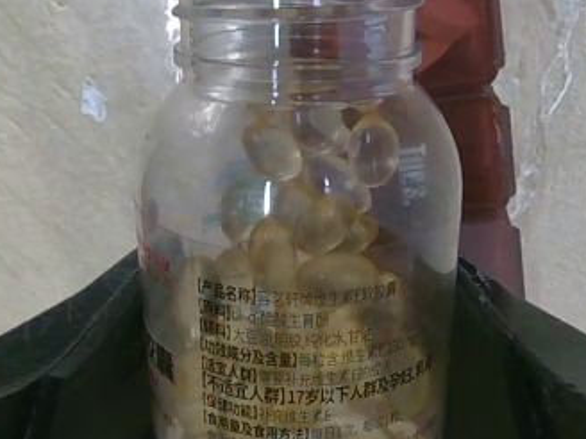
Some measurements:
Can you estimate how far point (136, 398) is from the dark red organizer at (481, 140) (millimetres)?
81mm
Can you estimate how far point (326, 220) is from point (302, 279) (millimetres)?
8mm
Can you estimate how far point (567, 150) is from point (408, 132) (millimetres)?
83mm
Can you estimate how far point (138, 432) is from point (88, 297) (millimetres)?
22mm
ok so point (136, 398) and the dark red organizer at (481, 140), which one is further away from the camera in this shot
The dark red organizer at (481, 140)
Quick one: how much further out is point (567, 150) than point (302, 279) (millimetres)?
71mm
